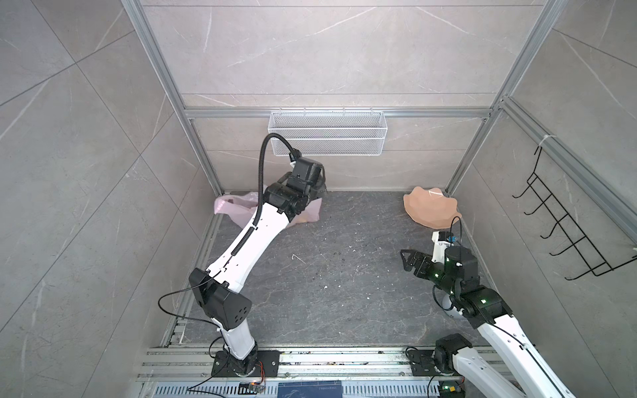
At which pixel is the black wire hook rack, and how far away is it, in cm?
(578, 238), 64.7 cm
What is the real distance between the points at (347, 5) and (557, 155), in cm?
72.9
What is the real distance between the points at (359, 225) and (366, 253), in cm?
14.2
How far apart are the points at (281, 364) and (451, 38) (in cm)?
115.8
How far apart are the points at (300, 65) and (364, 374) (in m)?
1.013
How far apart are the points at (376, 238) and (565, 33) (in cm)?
85.6
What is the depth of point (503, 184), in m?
0.935
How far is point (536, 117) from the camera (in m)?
0.773
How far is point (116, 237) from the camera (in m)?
0.659
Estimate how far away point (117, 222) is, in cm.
66.5
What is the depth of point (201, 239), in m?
1.104
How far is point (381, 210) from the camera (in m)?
1.157
